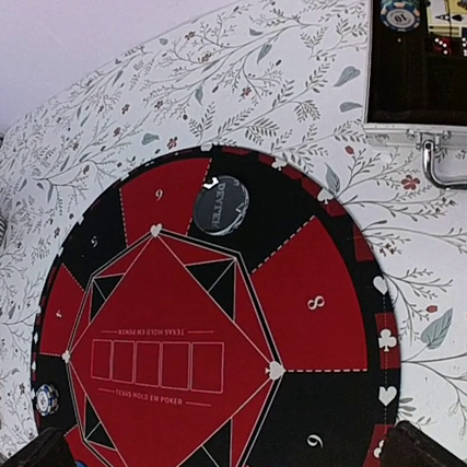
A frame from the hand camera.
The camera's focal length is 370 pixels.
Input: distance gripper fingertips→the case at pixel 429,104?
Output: 11.8 inches
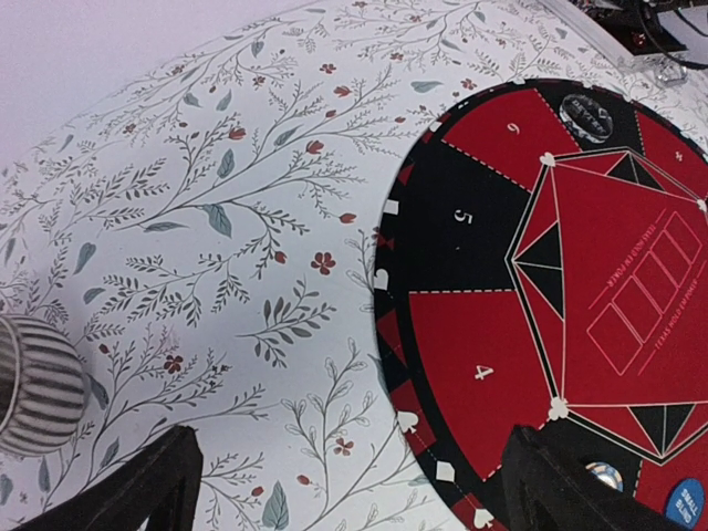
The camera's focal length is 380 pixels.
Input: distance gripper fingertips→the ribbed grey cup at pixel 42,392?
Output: 8.0 inches
